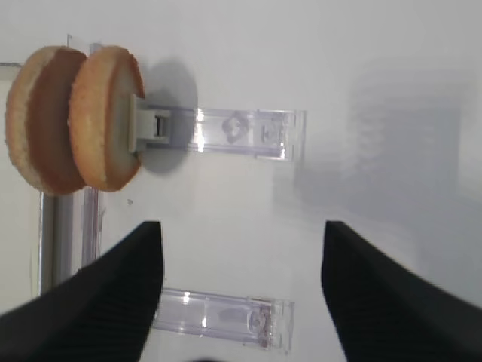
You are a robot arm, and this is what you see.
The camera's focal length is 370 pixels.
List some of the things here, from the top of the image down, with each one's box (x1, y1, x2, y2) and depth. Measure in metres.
- bread bun: [5, 46, 86, 195]; 0.208 m
- bread bun: [69, 46, 144, 192]; 0.207 m

